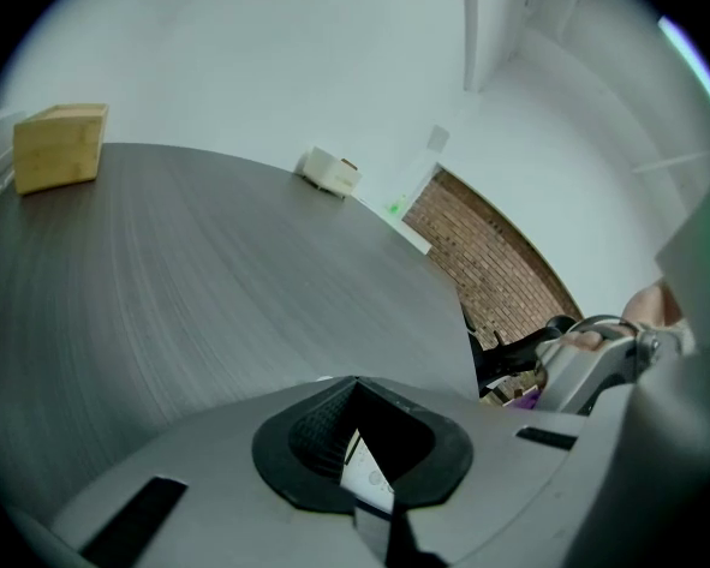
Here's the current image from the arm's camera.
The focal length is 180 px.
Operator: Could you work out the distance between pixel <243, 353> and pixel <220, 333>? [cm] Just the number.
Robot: 2.1
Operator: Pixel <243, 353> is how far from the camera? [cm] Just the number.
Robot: 10.0
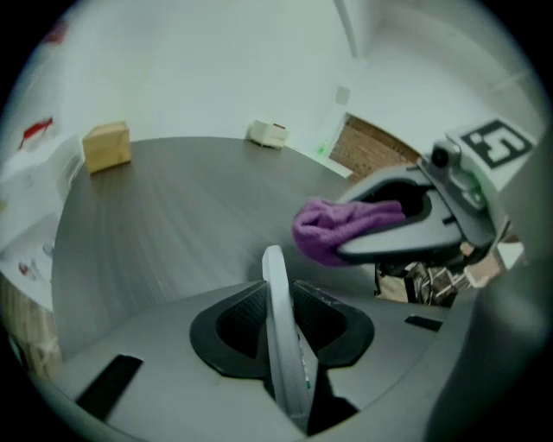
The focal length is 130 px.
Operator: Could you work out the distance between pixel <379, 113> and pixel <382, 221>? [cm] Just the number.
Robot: 193.0
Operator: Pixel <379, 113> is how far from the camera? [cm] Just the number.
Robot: 105.6
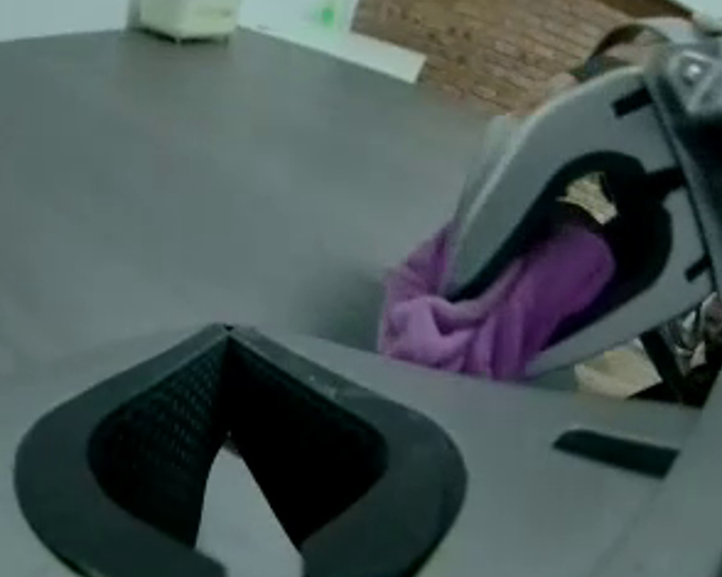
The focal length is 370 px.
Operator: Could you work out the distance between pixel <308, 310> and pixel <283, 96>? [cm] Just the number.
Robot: 39.1
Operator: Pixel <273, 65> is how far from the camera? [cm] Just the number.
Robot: 60.7
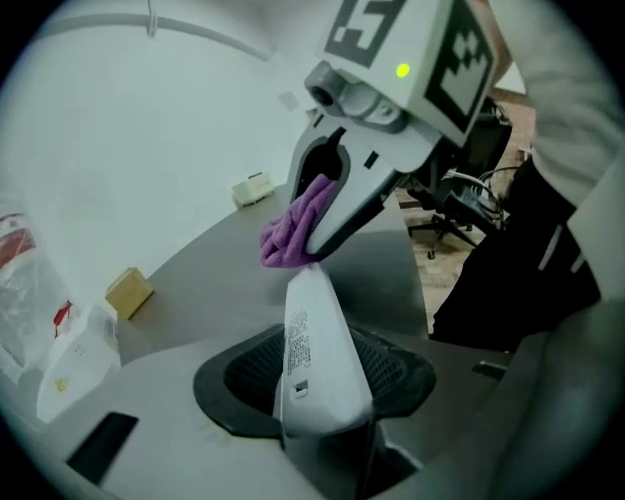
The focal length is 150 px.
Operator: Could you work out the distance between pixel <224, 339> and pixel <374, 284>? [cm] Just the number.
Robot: 16.6
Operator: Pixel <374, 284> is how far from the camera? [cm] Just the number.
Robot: 14.2
